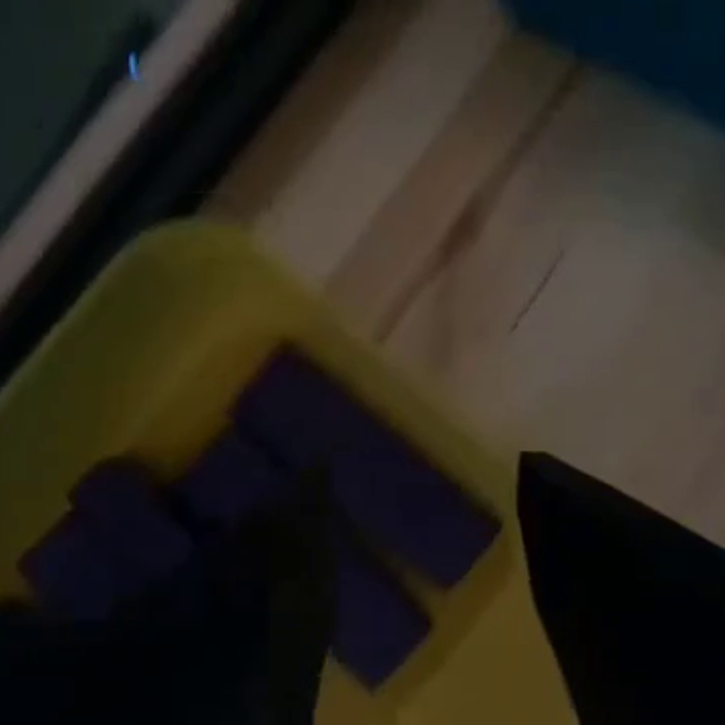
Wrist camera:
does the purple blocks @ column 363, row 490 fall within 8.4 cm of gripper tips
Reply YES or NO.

YES

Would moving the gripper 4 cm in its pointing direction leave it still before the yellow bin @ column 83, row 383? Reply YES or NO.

YES

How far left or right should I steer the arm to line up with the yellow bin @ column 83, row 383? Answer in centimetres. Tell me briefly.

8.6 cm to the left, roughly.

